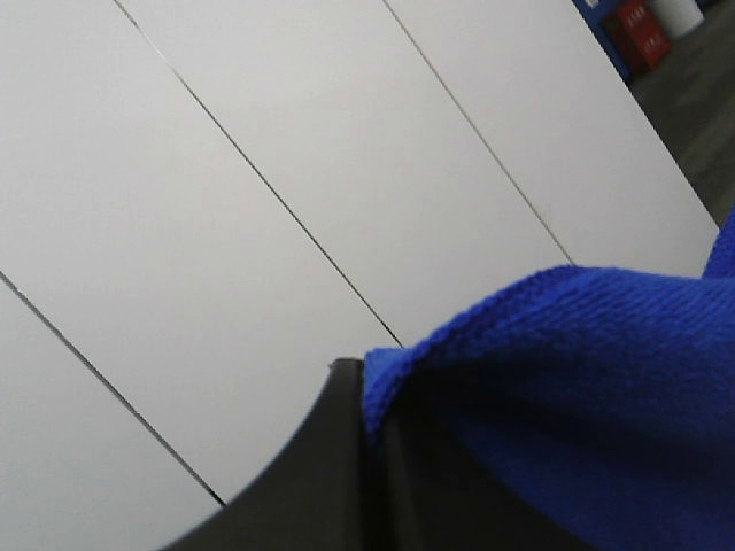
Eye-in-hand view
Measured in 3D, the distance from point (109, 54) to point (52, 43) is 7.7 centimeters.
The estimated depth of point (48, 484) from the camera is 76.2 centimeters.
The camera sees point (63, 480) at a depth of 77.0 centimeters.
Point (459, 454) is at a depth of 8.1 centimeters.
